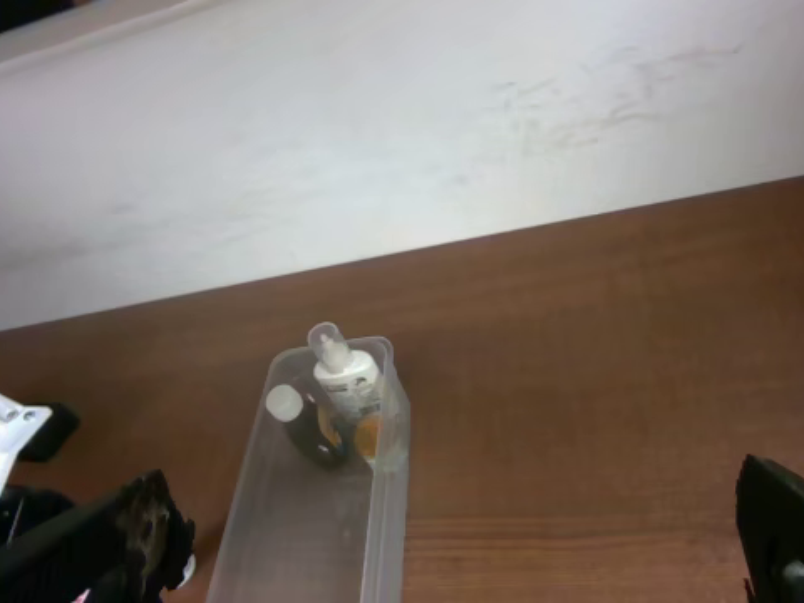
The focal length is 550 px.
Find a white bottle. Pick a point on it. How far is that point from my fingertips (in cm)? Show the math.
Where the fingertips would meet: pixel (431, 499), depth ≈ 9.5 cm
White bottle: pixel (345, 369), depth ≈ 52.6 cm
Forward = object depth − fingertip depth = 52.6 − 9.5 = 43.1 cm
Right of the fingertips ≈ -8.3 cm
Down from the fingertips ≈ 3.2 cm
Total distance = √(forward² + right² + down²) = √(43.1² + (-8.3)² + 3.2²) = 44.0 cm
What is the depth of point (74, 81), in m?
0.594
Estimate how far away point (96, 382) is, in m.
0.767
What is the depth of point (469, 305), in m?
0.671
